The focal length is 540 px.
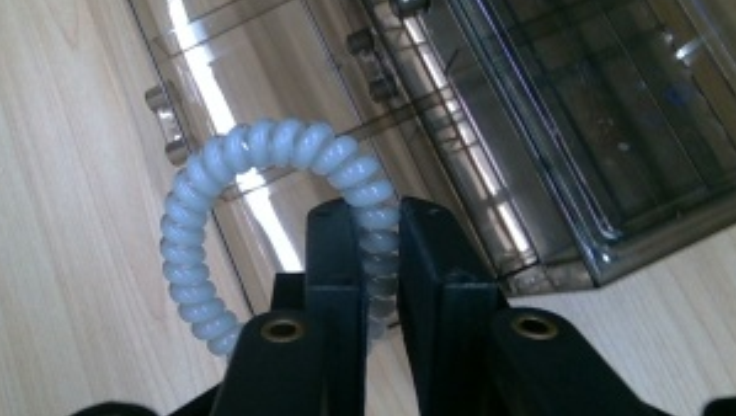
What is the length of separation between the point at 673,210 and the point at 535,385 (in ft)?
0.38

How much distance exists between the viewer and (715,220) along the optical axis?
0.15 meters

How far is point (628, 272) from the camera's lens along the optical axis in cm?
14.9

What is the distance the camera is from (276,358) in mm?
65

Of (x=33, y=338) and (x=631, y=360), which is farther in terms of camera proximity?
(x=631, y=360)

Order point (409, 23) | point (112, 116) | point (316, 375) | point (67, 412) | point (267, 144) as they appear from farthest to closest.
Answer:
point (112, 116) → point (67, 412) → point (409, 23) → point (267, 144) → point (316, 375)

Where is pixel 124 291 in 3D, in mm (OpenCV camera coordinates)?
(-110, 38, 233)

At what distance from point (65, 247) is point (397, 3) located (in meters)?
0.18

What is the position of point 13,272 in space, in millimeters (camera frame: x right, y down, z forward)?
(-161, 29, 230)

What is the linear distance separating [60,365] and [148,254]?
0.198ft

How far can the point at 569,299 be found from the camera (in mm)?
252

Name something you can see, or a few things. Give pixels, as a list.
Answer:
- pale spiral coil ring (215, 215)

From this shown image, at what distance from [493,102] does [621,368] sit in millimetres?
153

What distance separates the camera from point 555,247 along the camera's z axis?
16.2cm

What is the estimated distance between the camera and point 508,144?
0.17m

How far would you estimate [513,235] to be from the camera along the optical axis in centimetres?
18.5

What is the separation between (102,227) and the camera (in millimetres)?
238

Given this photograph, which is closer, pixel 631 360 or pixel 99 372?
pixel 99 372
